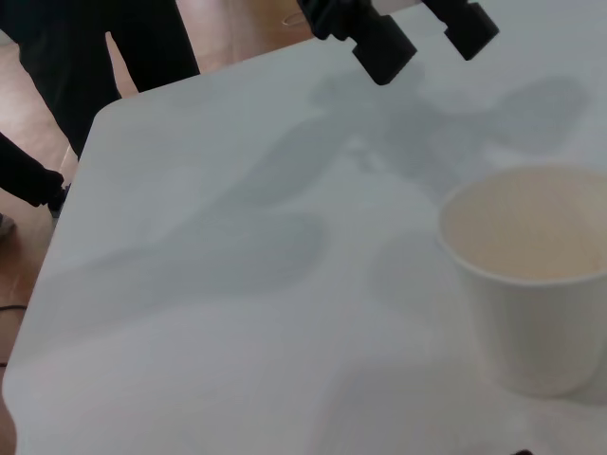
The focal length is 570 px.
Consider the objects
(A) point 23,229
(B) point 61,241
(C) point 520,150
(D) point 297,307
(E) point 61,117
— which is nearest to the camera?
(D) point 297,307

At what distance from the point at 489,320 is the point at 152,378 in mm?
189

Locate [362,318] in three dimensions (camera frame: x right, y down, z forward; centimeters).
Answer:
(2.9, 5.0, 31.8)

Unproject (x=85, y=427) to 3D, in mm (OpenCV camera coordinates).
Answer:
(-119, 105, 308)

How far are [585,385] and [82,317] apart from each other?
0.970 ft

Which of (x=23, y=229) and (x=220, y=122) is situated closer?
(x=220, y=122)

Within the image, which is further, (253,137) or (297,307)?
(253,137)

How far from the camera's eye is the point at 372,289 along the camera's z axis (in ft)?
1.094

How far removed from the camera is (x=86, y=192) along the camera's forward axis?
502 mm

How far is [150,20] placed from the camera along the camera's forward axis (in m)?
1.027

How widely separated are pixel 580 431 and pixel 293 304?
161 millimetres

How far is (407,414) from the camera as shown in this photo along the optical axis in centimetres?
26.8

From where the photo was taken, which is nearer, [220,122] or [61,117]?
[220,122]

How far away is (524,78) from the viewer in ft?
1.548

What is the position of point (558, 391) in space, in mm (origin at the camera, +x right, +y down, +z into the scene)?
(110, 72, 258)

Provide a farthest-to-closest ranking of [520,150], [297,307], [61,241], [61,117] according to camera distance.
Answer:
[61,117], [61,241], [520,150], [297,307]

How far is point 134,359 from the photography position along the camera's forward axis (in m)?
0.337

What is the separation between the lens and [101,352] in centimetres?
34.8

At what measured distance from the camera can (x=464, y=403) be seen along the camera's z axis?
0.266m

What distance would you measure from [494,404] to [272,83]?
41.0 cm

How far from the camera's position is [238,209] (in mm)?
427

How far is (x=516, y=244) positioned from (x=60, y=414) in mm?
256

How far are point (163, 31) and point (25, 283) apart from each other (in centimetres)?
86.7
